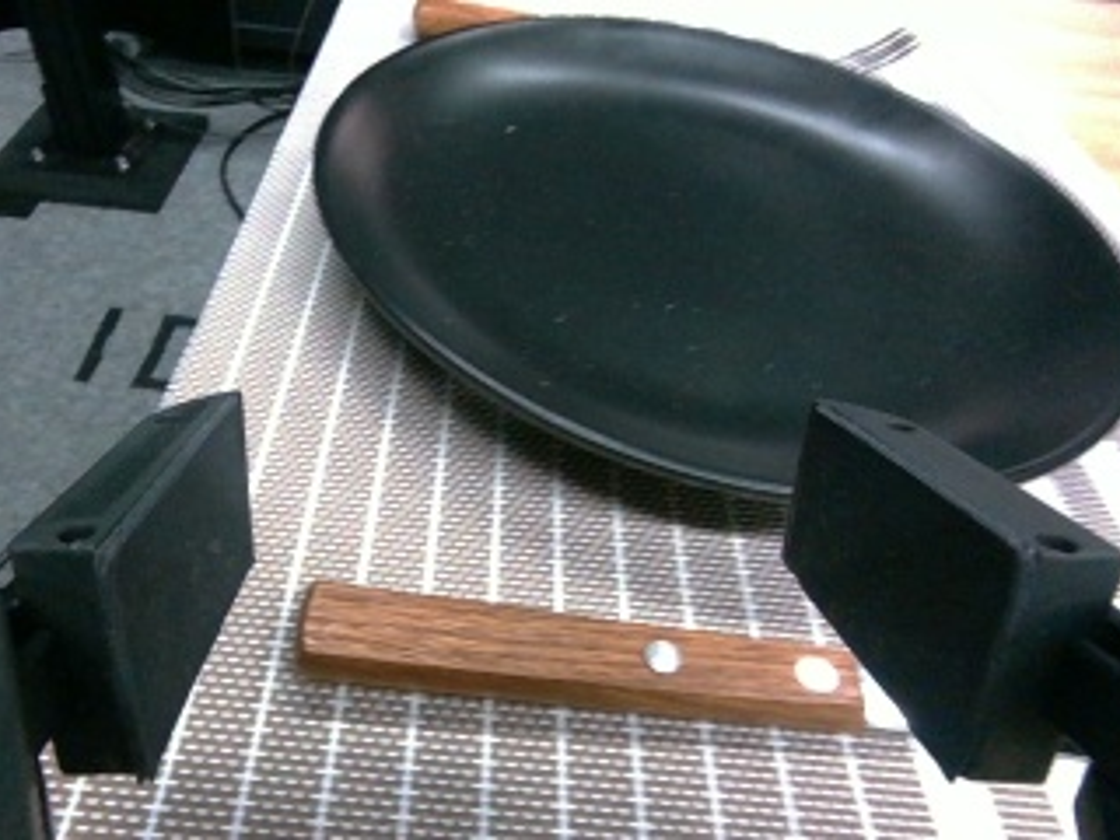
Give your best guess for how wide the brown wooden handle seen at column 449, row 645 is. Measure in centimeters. 1.4 centimeters
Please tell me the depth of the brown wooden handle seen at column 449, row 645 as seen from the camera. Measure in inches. 4.9 inches
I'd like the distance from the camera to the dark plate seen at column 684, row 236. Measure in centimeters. 22.2 centimeters
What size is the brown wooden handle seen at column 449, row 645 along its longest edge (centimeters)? 9.5 centimeters
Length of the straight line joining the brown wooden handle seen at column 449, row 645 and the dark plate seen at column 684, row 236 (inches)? 5.9 inches
